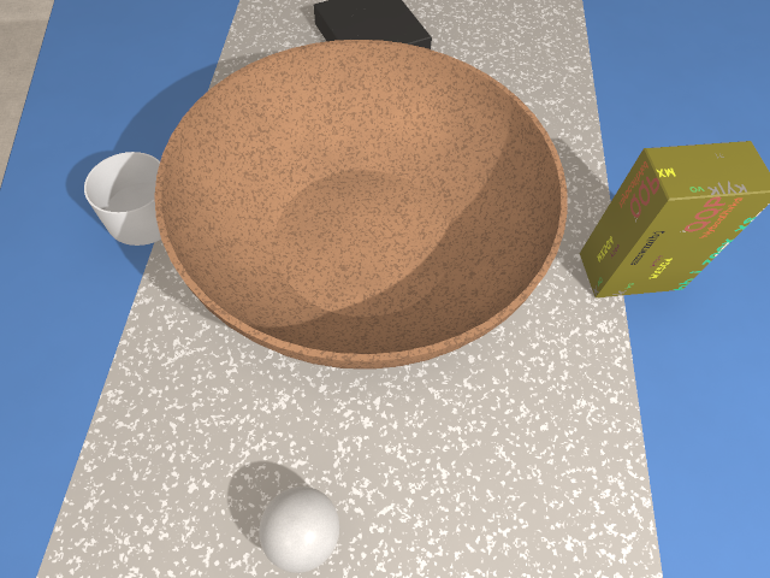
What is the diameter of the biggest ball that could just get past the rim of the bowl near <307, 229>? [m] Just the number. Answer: 0.230
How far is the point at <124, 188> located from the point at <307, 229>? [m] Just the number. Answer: 0.135
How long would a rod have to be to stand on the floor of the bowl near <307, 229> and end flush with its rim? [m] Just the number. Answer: 0.067
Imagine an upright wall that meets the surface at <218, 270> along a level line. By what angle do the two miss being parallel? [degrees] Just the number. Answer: 44
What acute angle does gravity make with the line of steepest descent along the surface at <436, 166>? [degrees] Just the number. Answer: 55
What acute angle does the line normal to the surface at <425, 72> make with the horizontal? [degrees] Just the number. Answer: 16
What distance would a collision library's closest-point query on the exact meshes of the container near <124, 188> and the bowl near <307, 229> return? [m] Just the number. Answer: 0.022
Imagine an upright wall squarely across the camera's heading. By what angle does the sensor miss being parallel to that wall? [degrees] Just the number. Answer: 60
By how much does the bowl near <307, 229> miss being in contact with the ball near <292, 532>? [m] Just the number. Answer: 0.061
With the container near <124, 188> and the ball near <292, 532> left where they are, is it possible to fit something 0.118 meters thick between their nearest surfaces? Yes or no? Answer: yes
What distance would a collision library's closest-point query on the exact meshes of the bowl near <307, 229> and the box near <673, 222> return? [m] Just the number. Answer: 0.032
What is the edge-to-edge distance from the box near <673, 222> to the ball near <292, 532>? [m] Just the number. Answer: 0.215
